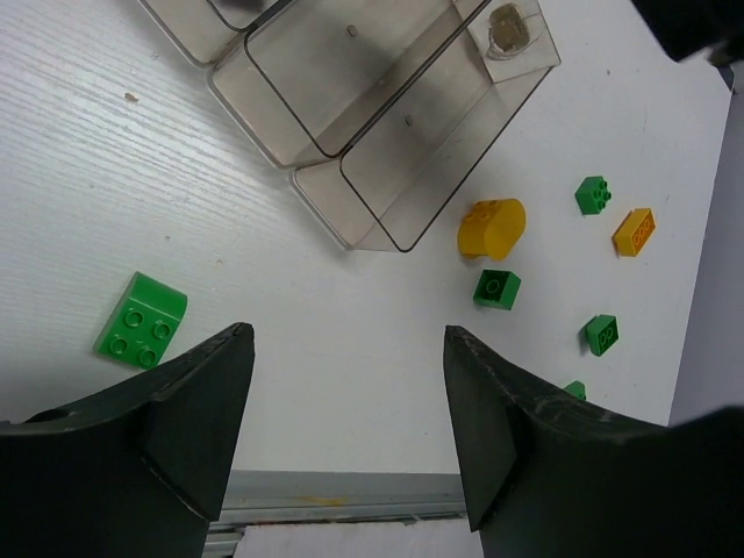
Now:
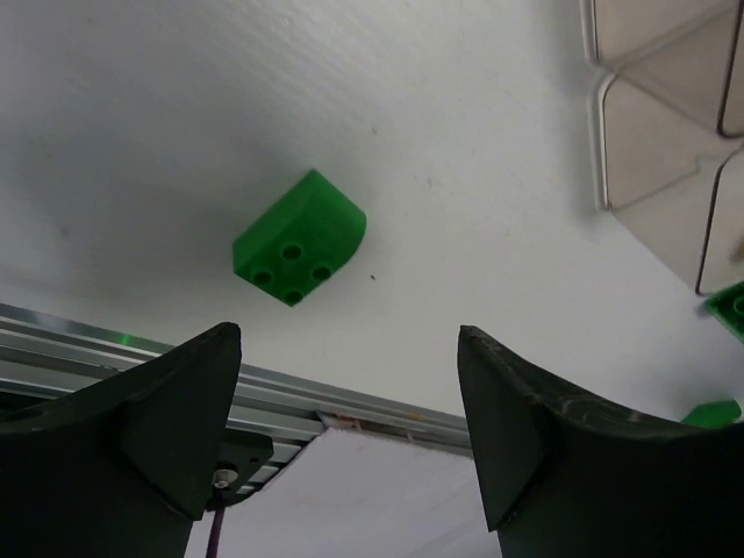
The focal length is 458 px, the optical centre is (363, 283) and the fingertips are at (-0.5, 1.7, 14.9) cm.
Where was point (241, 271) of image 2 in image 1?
[102, 349]
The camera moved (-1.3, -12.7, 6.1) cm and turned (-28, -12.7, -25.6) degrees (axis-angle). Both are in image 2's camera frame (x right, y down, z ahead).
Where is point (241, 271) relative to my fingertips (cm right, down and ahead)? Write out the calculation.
Same point in image 1: (102, 349)
Lens distortion: small
Without the rotation = (102, 349) rotated by (28, 12.7, 25.6) degrees = (250, 27)
Parallax in y = 27 - 271 = -244 px
Pixels from centre = 27 - 283 = -256 px
Depth = (focal length * move down - pixels from centre * move ahead) / parallax = (458 * (-12.7) - (-256) * 6.1) / (-244) = (-5816.6 - (-1561.6)) / (-244) = -4255 / (-244) = 17.4 cm
Right of the camera = (x - centre x) * depth / focal length = (241 - 363) * 17.4 / 458 = -4.6 cm
Down from the camera = (y - centre y) * depth / focal length = (271 - 283) * 17.4 / 458 = -0.5 cm
Offset = (right, down, depth) - fingertips = (-4.6, -0.5, 17.4) - (-0.5, 1.7, 14.9) = (-4.1, -2.2, 2.5) cm
Would the fingertips close on that exact spot? no
